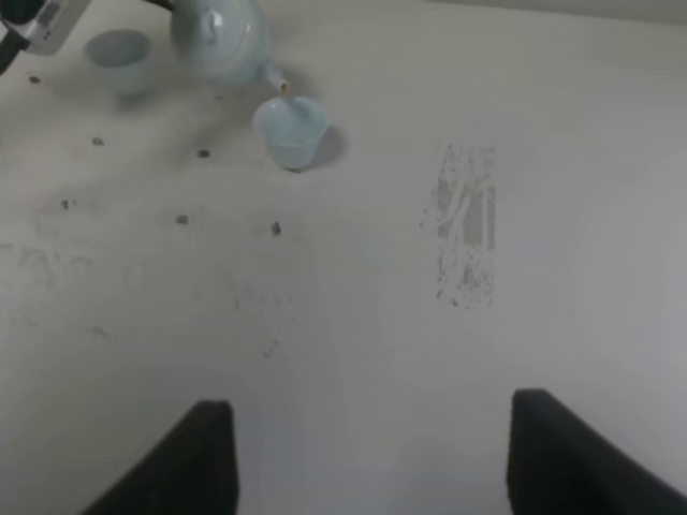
sensor-to-surface at <558, 112> distance (inches): 23
distance from camera to the teapot at <223, 37> (inches): 19
larger camera distance the surface at <552, 109> or the surface at <62, 409>: surface at <552, 109>
the surface at <658, 76> camera range (inches): 24
camera range to the surface at <523, 326> (inches): 17
nearer of the surface at <332, 98> and the surface at <179, 270>: surface at <179, 270>
Euclidean the surface at <179, 270>–the teapot at <223, 37> (inches): 7
distance between the surface at <332, 98> and the surface at <523, 326> (inches): 11
